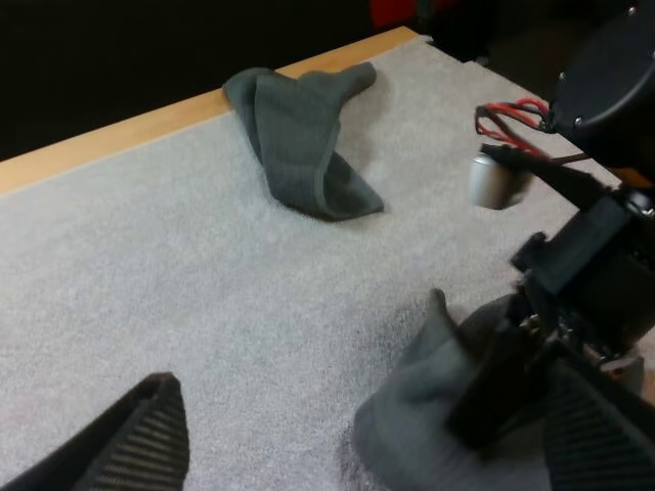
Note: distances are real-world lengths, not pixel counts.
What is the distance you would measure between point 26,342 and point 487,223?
411 mm

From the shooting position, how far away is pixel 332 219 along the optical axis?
0.59 metres

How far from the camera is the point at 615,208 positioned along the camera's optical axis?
10.52 inches

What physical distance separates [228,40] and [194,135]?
17.8 cm

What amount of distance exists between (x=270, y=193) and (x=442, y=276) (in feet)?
0.62

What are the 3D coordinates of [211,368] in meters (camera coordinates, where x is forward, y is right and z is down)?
(0.469, -0.097, 0.084)

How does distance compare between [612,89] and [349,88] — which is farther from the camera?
[349,88]

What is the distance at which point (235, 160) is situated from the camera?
0.65 m

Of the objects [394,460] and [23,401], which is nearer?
[394,460]

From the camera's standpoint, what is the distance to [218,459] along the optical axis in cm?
41.9

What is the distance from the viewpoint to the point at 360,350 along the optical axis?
48.7 cm

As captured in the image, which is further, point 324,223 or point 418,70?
point 418,70

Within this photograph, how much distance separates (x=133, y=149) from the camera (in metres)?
0.65

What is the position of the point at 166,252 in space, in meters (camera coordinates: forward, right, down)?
(0.552, -0.153, -0.004)

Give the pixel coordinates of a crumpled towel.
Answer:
[306, 134]

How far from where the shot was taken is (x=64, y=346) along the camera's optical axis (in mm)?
477

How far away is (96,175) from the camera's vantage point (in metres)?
0.62

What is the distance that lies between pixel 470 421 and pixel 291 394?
0.18 meters
